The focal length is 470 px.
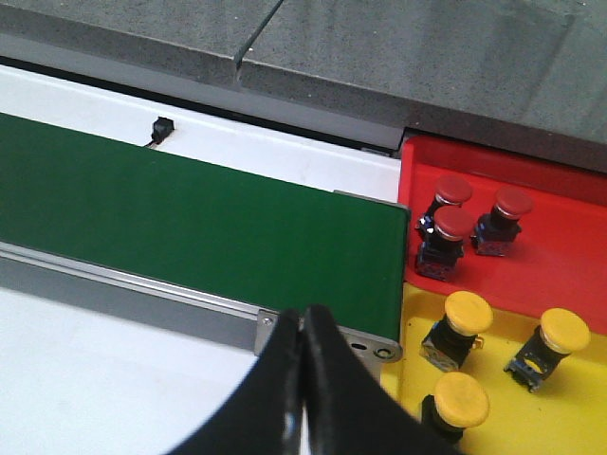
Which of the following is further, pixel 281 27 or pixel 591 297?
pixel 281 27

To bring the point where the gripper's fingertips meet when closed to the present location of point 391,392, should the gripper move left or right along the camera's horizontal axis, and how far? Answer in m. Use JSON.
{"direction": "right", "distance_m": 0.068}

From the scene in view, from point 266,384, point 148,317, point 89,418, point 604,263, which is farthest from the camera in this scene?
point 604,263

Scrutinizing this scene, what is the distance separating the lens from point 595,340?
427 mm

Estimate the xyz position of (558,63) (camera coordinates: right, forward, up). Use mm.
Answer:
(371, 679, 221)

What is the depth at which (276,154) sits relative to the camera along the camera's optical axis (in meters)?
0.603

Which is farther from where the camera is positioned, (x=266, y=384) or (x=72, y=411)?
(x=72, y=411)

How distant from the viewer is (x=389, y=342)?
1.152 feet

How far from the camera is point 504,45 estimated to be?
0.699m

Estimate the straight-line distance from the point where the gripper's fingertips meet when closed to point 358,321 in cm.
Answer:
25.3

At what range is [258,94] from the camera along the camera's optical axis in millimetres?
618

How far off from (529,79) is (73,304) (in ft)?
2.000

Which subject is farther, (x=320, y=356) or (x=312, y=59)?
(x=312, y=59)

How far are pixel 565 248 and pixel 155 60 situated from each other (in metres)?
0.546

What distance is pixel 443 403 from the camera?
1.041 ft

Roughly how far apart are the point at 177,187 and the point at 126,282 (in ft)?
0.346

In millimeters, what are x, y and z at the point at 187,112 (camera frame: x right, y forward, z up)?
(-155, 643, 143)

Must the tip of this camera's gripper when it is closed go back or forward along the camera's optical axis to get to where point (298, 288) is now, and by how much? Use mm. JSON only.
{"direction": "forward", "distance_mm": 261}

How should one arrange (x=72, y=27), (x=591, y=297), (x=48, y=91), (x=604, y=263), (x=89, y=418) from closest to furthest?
1. (x=89, y=418)
2. (x=591, y=297)
3. (x=604, y=263)
4. (x=72, y=27)
5. (x=48, y=91)

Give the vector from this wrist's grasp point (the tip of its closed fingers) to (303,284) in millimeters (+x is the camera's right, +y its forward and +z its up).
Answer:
(0, 264, -24)

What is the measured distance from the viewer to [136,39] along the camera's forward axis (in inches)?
23.01

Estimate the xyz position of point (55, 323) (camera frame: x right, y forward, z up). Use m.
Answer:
(-0.211, 0.405, -0.092)

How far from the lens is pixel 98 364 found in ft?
1.262

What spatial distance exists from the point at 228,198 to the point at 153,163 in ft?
0.281

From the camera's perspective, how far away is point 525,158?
0.587 m

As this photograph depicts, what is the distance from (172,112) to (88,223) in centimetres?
28.3

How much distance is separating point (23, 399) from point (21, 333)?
0.199 feet
